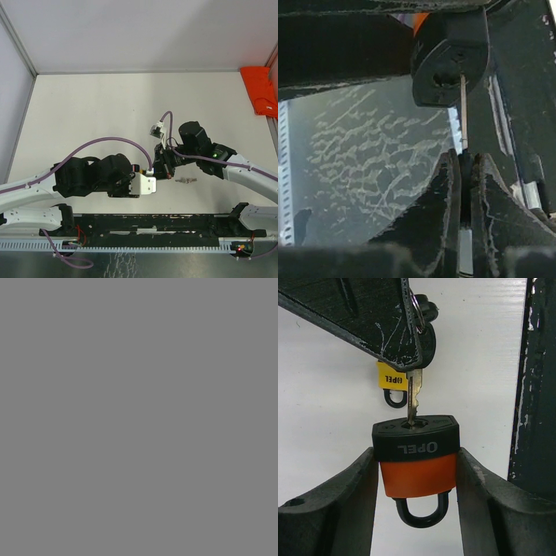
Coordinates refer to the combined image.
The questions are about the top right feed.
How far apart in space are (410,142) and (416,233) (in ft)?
1.304

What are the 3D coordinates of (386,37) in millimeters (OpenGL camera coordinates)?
(-12, 41, -188)

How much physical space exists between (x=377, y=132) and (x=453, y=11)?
0.390 meters

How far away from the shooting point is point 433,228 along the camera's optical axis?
0.087m

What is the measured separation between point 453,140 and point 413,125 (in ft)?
0.207

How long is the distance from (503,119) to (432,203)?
0.965 ft

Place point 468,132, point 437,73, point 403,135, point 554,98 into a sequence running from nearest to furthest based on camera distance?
point 437,73
point 554,98
point 468,132
point 403,135

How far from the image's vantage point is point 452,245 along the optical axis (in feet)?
0.259

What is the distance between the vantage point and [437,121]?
1.484 ft

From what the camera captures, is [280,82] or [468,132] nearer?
[280,82]

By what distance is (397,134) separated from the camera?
50.2 centimetres

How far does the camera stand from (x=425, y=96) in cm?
17.6

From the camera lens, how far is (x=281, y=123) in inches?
29.10

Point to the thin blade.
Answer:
[463,102]

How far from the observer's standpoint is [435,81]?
0.165 metres

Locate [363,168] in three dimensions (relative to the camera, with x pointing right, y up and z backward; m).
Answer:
(-0.059, -0.033, -0.548)

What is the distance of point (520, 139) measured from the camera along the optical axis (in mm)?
372

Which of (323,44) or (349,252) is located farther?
(323,44)
